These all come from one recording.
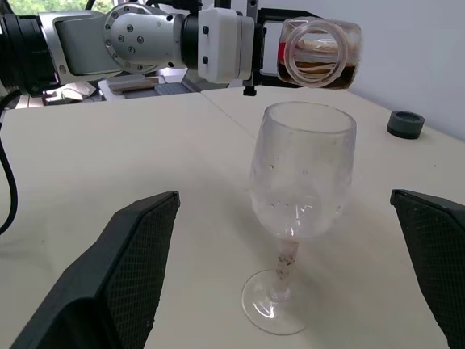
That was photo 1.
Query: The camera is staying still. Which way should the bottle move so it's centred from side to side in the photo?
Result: Left.
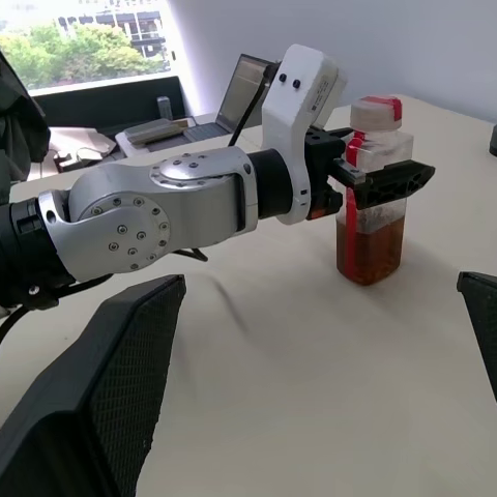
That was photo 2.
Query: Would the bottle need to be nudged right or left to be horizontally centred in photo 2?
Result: Left.
